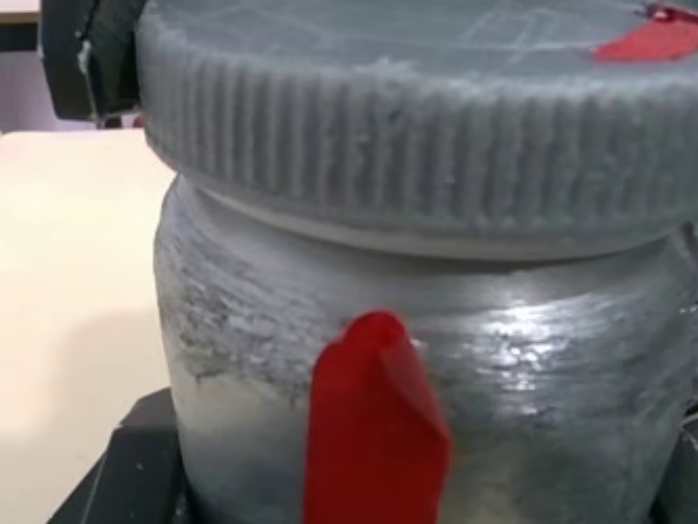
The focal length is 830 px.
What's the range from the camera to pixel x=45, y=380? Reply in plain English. It's about 34.8 centimetres away.
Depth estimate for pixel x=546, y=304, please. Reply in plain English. The depth is 5.6 centimetres.
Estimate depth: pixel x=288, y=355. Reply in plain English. Roughly 5.8 centimetres.
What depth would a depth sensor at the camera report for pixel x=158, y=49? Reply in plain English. Looks like 5.9 centimetres.
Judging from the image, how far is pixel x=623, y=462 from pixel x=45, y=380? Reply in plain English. They're about 32.7 centimetres apart.
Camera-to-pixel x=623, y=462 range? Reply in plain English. Maybe 6.0 centimetres.
